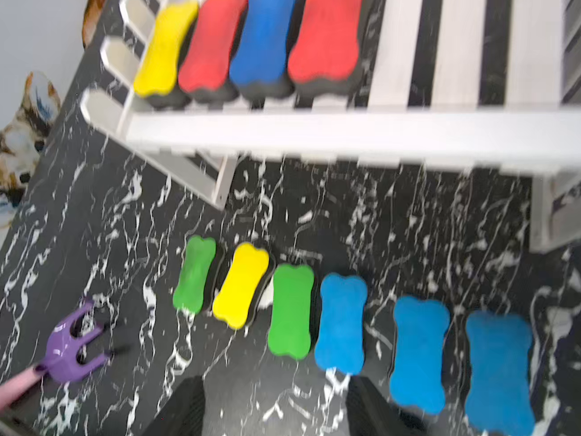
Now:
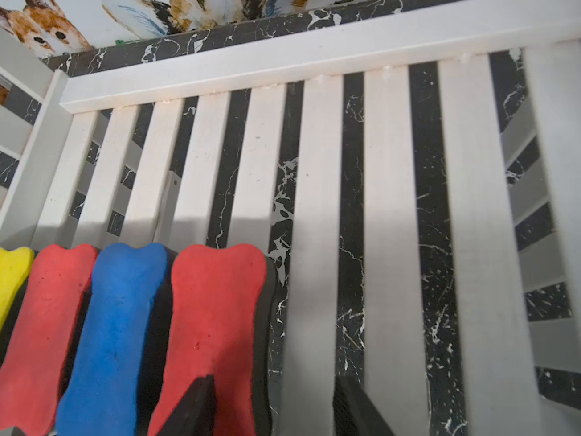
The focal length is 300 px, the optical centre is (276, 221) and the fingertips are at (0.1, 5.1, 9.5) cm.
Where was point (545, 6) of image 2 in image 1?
out of view
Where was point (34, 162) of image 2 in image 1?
out of view
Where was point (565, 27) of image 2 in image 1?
out of view
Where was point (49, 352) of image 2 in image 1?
[219, 44]
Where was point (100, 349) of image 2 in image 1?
[258, 32]
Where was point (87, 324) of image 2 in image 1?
[248, 22]
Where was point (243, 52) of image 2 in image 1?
out of view
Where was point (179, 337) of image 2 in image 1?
[310, 14]
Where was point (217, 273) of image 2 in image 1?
out of view
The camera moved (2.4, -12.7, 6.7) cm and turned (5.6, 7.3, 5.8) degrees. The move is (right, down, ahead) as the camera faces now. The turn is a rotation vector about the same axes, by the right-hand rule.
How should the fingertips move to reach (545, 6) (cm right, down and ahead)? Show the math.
In image 1: out of view, so can't triangulate
Estimated depth ≈ 12.0 cm
Right of the camera ≈ 10.8 cm
Down from the camera ≈ -8.0 cm
From the fingertips = (right, down, depth) − fingertips = (10.8, -8.0, 12.0) − (0.1, 5.1, 9.5) = (10.7, -13.1, 2.5) cm
Is that point where the fingertips would close? no
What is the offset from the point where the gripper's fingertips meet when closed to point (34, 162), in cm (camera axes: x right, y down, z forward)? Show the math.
In image 1: out of view, so can't triangulate
Estimated depth ≈ 17.9 cm
Right of the camera ≈ -14.4 cm
Down from the camera ≈ -3.3 cm
From the fingertips = (right, down, depth) − fingertips = (-14.4, -3.3, 17.9) − (0.1, 5.1, 9.5) = (-14.5, -8.4, 8.4) cm
Is that point where the fingertips would close? no
